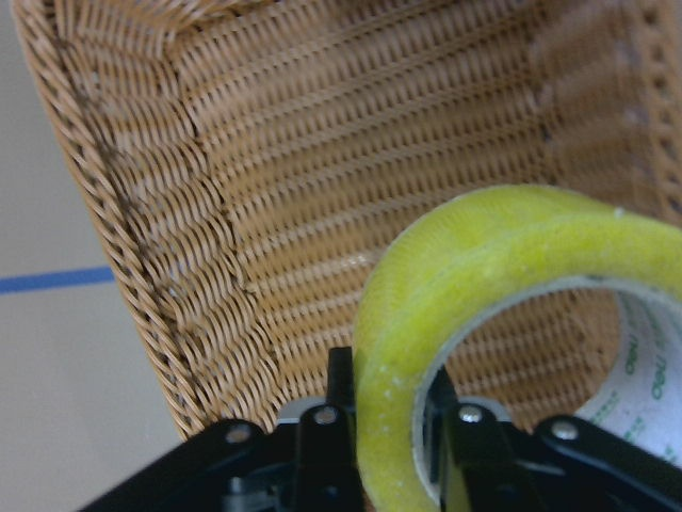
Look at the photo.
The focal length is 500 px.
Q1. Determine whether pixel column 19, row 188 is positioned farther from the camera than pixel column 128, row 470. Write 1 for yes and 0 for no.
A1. 0

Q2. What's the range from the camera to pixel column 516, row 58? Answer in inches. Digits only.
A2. 9.6

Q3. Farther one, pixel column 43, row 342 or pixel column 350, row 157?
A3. pixel column 43, row 342

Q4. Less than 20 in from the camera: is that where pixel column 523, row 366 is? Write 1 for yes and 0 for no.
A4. 1

